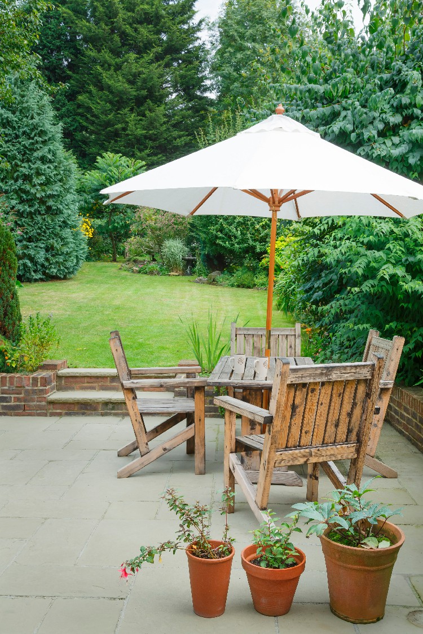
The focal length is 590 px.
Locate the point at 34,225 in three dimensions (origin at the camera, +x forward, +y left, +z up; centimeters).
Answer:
(1191, 360, 186)

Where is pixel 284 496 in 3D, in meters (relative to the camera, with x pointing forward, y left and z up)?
(3.74, -0.47, -1.14)

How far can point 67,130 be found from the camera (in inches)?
921

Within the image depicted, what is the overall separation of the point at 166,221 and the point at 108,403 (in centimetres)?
921

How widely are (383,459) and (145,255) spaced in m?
10.9

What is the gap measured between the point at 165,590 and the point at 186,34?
84.2 ft

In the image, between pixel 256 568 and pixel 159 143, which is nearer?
pixel 256 568

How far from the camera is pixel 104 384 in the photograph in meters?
5.72

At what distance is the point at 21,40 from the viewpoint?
24.4ft

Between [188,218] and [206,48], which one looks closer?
[188,218]

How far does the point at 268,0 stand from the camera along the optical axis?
23672 mm

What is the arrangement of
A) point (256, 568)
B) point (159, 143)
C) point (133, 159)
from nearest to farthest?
point (256, 568) < point (133, 159) < point (159, 143)

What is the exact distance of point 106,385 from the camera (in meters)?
5.72

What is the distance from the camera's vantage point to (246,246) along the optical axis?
12703mm

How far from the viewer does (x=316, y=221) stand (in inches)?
259

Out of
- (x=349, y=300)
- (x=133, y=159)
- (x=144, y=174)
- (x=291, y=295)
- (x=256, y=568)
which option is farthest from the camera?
(x=133, y=159)

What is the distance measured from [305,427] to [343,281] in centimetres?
361

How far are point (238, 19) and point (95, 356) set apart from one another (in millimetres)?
22100

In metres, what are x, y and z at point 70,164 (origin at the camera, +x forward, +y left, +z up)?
(12.54, 3.02, 3.24)

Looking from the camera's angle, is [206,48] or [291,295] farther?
[206,48]

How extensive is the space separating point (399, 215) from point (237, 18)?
23.6 meters

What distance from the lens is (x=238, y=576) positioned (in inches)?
107

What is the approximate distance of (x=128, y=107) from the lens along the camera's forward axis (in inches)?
898
